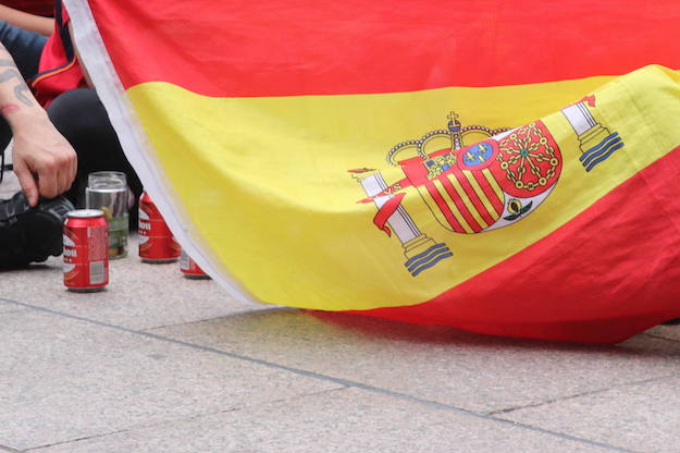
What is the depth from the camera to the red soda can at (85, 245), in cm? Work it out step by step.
Opposite edges: (85, 209), (85, 292)
True span across the line of sight ≈ 20.7 cm
Apparent span = 292 - 209 = 83 px
Focal length ≈ 1970 px
Distance = focal length · true span / apparent span = 1970 · 20.7 / 83 = 491.3 cm
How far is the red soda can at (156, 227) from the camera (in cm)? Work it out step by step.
Opposite edges: (146, 193), (146, 263)
True span across the line of sight ≈ 19.2 cm
Apparent span = 263 - 193 = 70 px
Distance = focal length · true span / apparent span = 1970 · 19.2 / 70 = 540.3 cm
